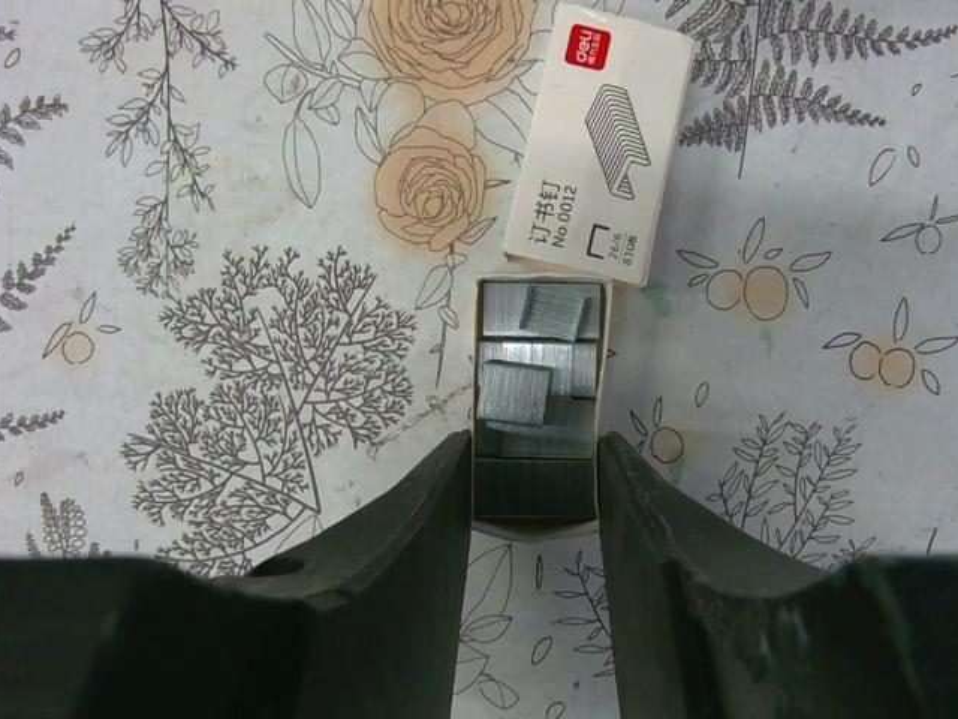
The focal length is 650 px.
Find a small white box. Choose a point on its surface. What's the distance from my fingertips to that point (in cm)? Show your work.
Where the fingertips would meet: at (534, 446), depth ≈ 14.9 cm
Small white box: at (617, 63), depth ≈ 13.4 cm
Forward = object depth - fingertip depth = 13.4 - 14.9 = -1.5 cm
Right of the fingertips ≈ 1.7 cm
Down from the fingertips ≈ -8.1 cm
Straight-line distance = √(forward² + right² + down²) = √((-1.5)² + 1.7² + (-8.1)²) = 8.4 cm
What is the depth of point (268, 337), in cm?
15.1
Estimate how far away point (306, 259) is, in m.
0.151
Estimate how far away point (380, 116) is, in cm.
15.1
